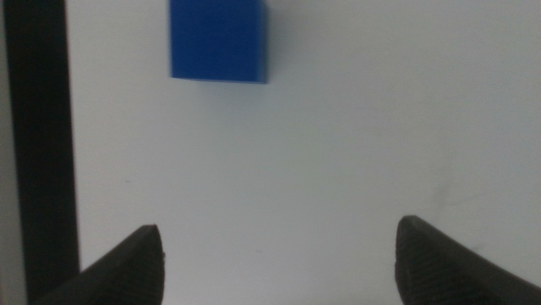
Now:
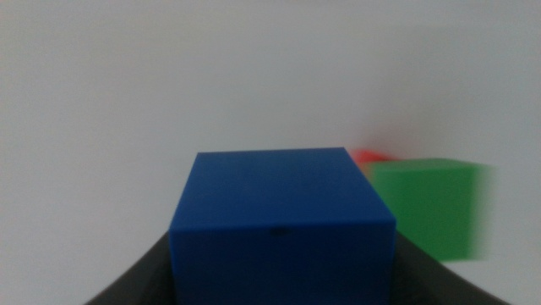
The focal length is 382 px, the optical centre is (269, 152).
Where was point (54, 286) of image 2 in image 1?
[404, 145]
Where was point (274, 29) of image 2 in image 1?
out of view
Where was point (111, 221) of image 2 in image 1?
[475, 66]
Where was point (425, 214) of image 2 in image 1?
out of view
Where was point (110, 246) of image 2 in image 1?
[472, 97]
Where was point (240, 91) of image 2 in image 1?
out of view
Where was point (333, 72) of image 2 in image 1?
out of view
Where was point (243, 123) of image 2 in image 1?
out of view
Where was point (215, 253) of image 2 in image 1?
moved
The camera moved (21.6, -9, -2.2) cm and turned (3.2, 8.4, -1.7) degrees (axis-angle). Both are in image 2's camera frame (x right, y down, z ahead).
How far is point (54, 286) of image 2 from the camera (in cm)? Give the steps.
Match in image 1: (404, 145)
Lens distortion: small
With the camera's turn undone = (404, 145) rotated by (-3.2, -8.4, 1.7) degrees = (344, 169)
Parallax in x = 344 - 54 = 290 px
Pixels from centre = 344 - 269 = 75 px
Depth = (focal length * move right - pixels from centre * move ahead) / parallax = (382 * 21.6 - 75 * (-2.2)) / 290 = (8251.2 - (-165)) / 290 = 8416.2 / 290 = 29.0 cm
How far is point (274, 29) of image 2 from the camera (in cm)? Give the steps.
Match in image 1: out of view, so can't triangulate
Estimated depth ~ 28.3 cm
